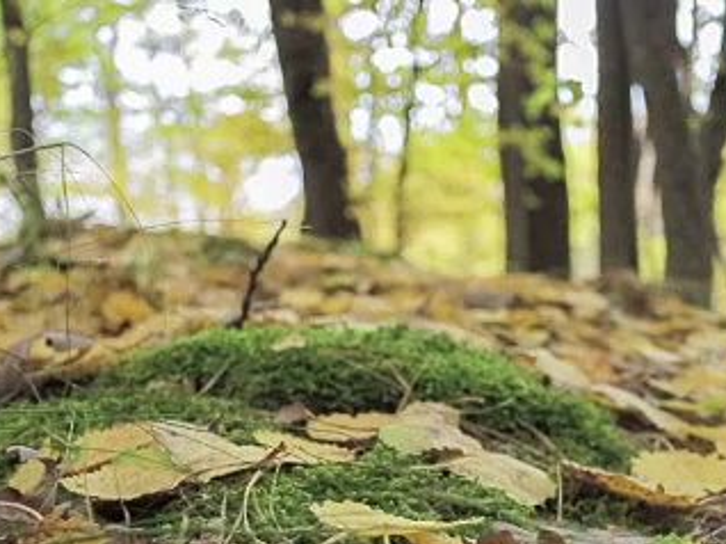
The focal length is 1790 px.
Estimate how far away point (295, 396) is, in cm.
80.6
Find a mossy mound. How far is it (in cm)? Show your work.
Pixel: (382, 382)
Opposite edges: (108, 373), (610, 419)
Apparent span = √((610 - 108)² + (419 - 373)²) = 504 px
Physical span ≈ 23.2 cm
Distance = focal length · physical span / apparent span = 1790 · 23.2 / 504 = 82.4 cm
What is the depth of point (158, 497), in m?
0.650
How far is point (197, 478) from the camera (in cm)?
65.3
